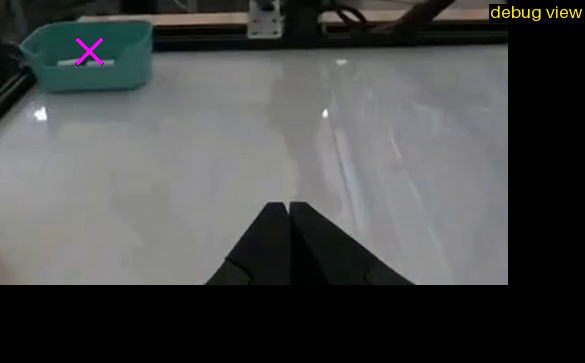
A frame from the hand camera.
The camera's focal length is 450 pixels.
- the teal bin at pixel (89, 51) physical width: 15.1 cm
